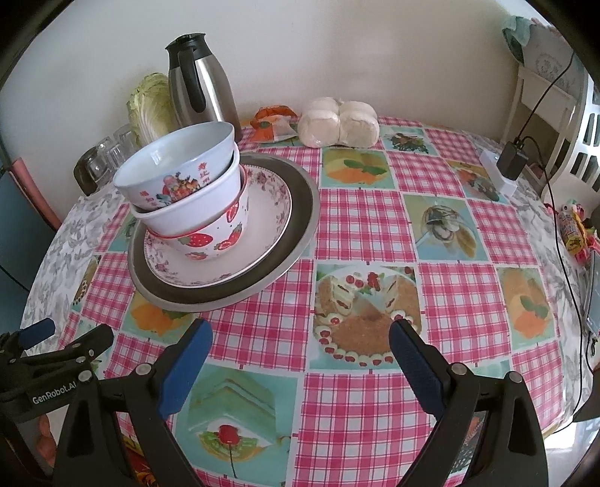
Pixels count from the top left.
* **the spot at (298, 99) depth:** 49 cm
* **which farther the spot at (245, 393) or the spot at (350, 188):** The spot at (350, 188)
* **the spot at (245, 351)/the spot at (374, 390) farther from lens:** The spot at (245, 351)
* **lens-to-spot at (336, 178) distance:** 34 cm
